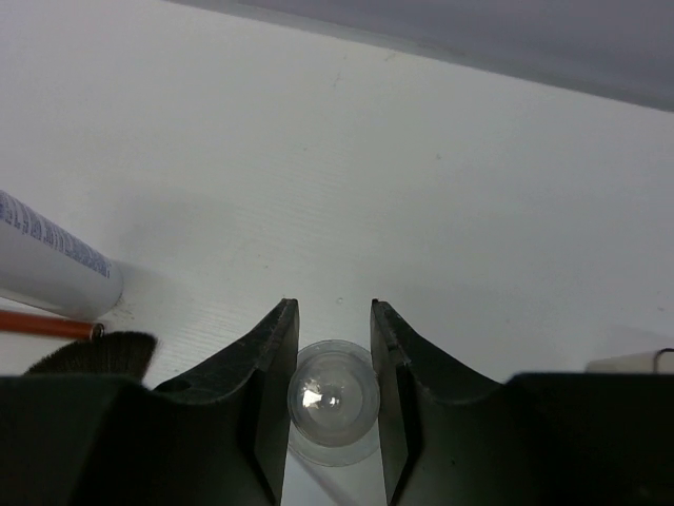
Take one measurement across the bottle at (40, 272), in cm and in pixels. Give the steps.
Real size ≈ 4.1 cm
Edges: (22, 302), (66, 233)
Apparent size = sqrt((66 - 22)^2 + (302 - 233)^2) = 82 px
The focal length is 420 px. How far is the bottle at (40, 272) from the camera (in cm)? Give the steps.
Depth = focal length * real size / apparent size = 420 * 4.1 / 82 = 21.0 cm
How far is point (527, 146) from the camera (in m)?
0.310
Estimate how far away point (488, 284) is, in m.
0.272
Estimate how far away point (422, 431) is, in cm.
6.9
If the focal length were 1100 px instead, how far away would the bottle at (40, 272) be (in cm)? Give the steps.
Depth = focal length * real size / apparent size = 1100 * 4.1 / 82 = 55.0 cm
